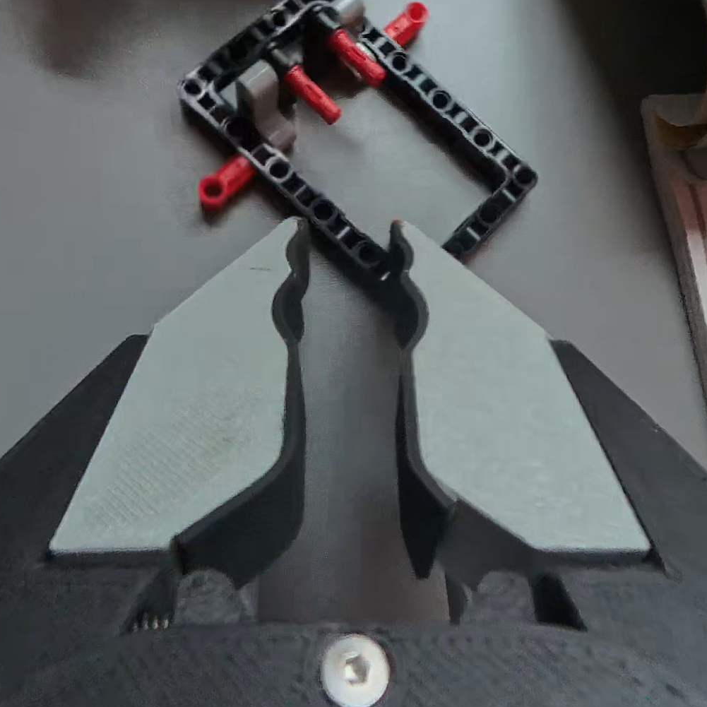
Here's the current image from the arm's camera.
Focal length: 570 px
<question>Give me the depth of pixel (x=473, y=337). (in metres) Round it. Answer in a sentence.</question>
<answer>In this image, the depth of pixel (x=473, y=337) is roughly 0.10 m.</answer>
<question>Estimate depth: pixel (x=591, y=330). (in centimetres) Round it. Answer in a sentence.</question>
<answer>The distance between the lens and pixel (x=591, y=330) is 16 cm.</answer>
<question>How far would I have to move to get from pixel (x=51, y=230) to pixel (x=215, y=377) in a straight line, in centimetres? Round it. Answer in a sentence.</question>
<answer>The straight-line distance between pixel (x=51, y=230) and pixel (x=215, y=377) is 9 cm.</answer>
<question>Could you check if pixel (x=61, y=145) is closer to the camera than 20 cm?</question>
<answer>Yes</answer>
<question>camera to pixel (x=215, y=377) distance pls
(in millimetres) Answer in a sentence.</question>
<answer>The camera sees pixel (x=215, y=377) at a depth of 88 mm.</answer>
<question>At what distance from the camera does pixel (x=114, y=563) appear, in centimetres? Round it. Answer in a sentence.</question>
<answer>Pixel (x=114, y=563) has a depth from the camera of 7 cm.</answer>
